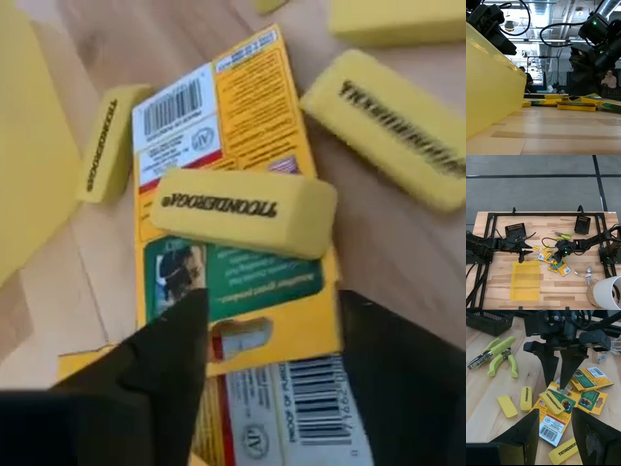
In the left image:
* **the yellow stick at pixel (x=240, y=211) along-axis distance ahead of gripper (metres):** 0.021
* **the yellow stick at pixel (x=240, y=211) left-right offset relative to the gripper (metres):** 0.009 left
